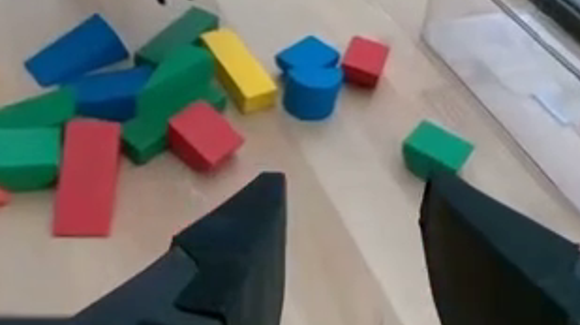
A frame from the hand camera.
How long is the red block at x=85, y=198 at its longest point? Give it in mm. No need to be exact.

64 mm.

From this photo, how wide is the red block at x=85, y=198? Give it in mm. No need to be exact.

29 mm.

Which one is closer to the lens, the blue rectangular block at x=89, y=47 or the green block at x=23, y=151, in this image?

The green block.

